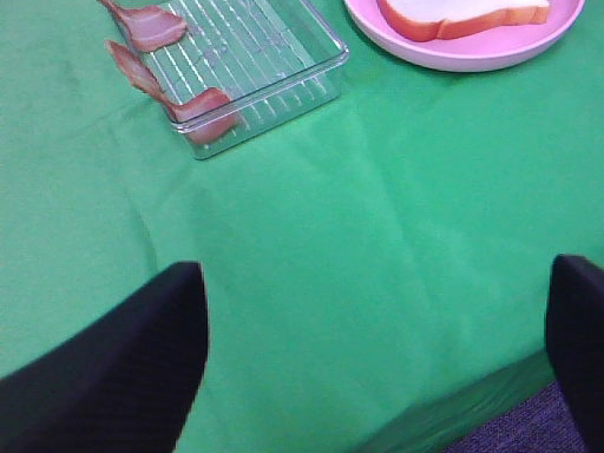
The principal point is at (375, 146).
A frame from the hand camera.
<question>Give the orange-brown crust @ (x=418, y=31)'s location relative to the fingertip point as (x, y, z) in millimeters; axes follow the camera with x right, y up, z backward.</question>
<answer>(35, 126, -354)</answer>
